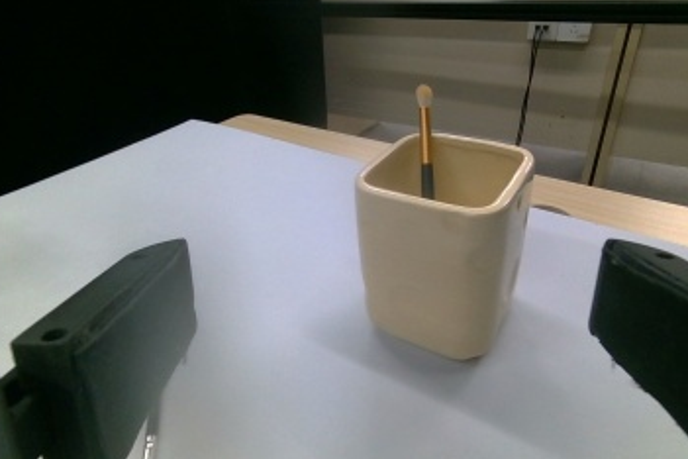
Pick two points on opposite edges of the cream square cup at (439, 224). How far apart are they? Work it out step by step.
Actual span ≈ 12.8 cm
Edges: (396, 334), (474, 140)
Apparent span = √((474 − 396)² + (334 − 140)²) = 209 px
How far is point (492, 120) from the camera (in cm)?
148.9
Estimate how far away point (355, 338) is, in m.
0.28
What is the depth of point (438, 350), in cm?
25.0
